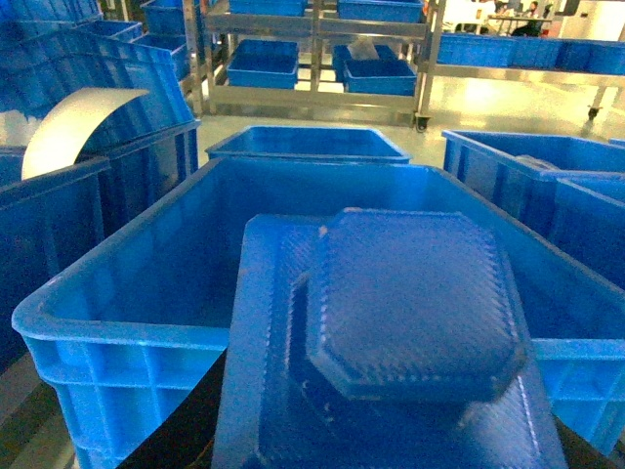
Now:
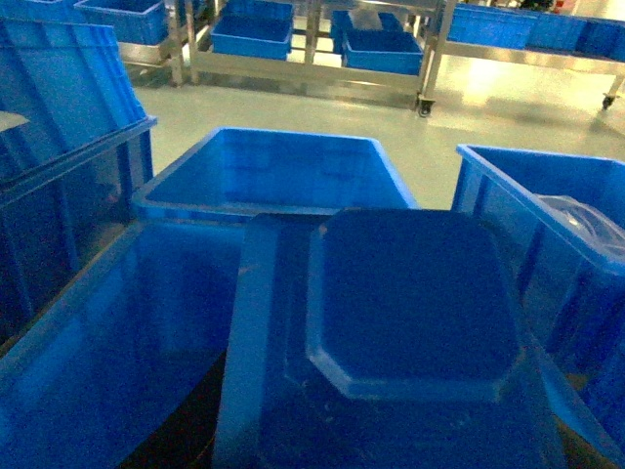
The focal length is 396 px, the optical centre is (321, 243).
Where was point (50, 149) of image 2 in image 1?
[143, 127]
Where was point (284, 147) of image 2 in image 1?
[303, 138]
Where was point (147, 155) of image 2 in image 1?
[194, 148]
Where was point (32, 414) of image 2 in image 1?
[186, 225]
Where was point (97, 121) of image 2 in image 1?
[165, 115]
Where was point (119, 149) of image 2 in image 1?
[177, 139]
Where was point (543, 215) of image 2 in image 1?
[502, 158]
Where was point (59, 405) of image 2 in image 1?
[192, 234]
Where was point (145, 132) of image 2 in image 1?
[194, 129]
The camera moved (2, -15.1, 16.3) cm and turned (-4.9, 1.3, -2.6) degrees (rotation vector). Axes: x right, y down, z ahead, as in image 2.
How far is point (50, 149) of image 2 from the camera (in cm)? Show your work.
In image 1: (143, 127)
Lens distortion: small
With the camera's turn undone = (143, 127) rotated by (4.9, -1.3, 2.6) degrees = (133, 79)
Shift in x = 133 - 50 = 83 px
Pixels from centre = 133 - 321 = -188 px
Depth = (focal length * move right - pixels from centre * move ahead) / shift = (396 * 2 - (-188) * 16.3) / 83 = (792 - (-3064.4)) / 83 = 3856.4 / 83 = 46.5 cm
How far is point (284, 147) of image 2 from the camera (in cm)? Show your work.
In image 1: (303, 138)
Lens distortion: small
With the camera's turn undone = (303, 138) rotated by (4.9, -1.3, 2.6) degrees = (299, 100)
Shift in y = 100 - 147 = -47 px
Pixels from centre = 100 - 243 = -143 px
Depth = (focal length * move down - pixels from centre * move ahead) / shift = (396 * (-15.1) - (-143) * 16.3) / (-47) = (-5979.6 - (-2330.9)) / (-47) = -3648.7 / (-47) = 77.6 cm
